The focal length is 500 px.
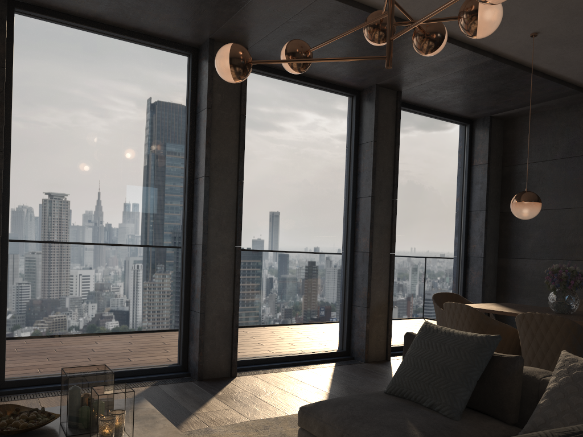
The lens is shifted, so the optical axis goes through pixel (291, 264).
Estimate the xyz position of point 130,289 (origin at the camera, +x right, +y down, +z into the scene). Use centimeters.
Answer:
(-141, 22, 439)

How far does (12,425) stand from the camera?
84.1 inches

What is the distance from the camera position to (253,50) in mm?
4626

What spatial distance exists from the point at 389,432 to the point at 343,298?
339cm

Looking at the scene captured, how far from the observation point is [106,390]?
7.32 feet

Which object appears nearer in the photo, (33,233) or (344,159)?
(33,233)

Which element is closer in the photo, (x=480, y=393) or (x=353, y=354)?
(x=480, y=393)

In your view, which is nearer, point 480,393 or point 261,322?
point 480,393

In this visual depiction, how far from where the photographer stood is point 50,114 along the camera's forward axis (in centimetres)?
401

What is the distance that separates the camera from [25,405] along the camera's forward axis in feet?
11.8

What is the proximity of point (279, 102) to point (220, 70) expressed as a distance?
8.83 feet

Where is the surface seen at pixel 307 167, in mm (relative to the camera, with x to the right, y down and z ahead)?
(172, -1027, 5321)

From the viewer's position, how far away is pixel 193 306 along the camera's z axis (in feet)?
15.0

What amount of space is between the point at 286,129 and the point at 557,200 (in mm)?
3374

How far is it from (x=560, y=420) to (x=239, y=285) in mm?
3009

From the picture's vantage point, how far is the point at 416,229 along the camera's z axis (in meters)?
6.20

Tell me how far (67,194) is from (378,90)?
332cm

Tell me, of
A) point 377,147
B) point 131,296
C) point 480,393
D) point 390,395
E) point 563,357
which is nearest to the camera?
point 563,357

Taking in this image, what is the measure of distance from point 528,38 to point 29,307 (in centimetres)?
468

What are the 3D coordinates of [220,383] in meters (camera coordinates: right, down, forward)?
(-0.62, 1.04, 4.40)

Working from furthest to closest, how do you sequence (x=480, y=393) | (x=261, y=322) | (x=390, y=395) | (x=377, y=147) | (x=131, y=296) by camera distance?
(x=377, y=147)
(x=261, y=322)
(x=131, y=296)
(x=390, y=395)
(x=480, y=393)

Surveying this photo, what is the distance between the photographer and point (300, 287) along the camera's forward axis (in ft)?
17.5

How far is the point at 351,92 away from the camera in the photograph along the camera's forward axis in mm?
5542
